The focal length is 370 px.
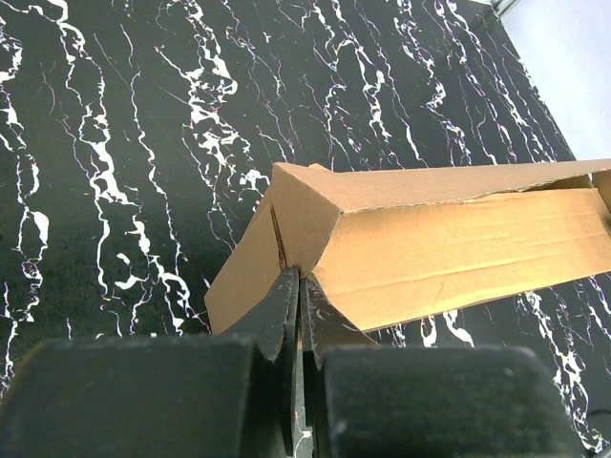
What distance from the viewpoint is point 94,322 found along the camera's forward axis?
0.28 m

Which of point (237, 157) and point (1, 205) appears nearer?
point (1, 205)

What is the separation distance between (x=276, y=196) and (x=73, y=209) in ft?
0.73

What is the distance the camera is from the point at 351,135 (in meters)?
0.44

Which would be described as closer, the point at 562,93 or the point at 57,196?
the point at 57,196

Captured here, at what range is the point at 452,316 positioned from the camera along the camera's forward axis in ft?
1.33

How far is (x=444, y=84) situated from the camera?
0.55 metres

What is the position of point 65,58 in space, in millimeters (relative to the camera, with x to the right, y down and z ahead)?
(-222, -160, 339)

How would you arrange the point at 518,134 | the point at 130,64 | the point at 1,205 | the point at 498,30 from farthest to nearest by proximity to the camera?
the point at 498,30 → the point at 518,134 → the point at 130,64 → the point at 1,205

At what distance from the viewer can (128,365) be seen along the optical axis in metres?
0.03

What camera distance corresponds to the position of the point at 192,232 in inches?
12.91

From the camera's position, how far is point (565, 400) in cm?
42.7

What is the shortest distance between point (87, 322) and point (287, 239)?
20.7 centimetres

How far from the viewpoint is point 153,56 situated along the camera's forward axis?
1.234 ft

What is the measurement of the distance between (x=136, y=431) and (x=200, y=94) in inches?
15.62

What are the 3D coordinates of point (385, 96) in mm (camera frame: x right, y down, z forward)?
(104, -180, 492)

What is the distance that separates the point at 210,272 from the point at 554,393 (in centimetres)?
31.0

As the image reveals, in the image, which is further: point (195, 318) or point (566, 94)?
point (566, 94)

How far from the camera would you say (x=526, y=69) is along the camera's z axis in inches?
26.43

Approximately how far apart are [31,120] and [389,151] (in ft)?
1.20

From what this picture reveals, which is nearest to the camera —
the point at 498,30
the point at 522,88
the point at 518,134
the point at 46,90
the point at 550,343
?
the point at 46,90

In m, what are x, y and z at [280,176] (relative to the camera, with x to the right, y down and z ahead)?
(-0.011, -0.024, 0.158)

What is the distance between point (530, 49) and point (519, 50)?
0.04 m
